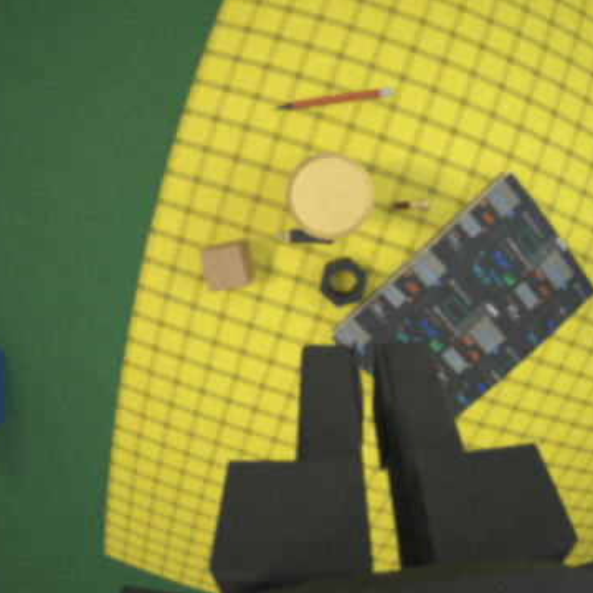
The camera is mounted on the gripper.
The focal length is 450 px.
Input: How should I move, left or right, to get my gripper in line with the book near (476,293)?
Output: Right.
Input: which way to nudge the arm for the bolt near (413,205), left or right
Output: Right.
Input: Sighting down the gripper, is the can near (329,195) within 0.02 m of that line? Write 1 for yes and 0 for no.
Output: 1
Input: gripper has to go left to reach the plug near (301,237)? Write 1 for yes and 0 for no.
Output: 1
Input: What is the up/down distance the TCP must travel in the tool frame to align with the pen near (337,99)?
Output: Up 0.053 m.
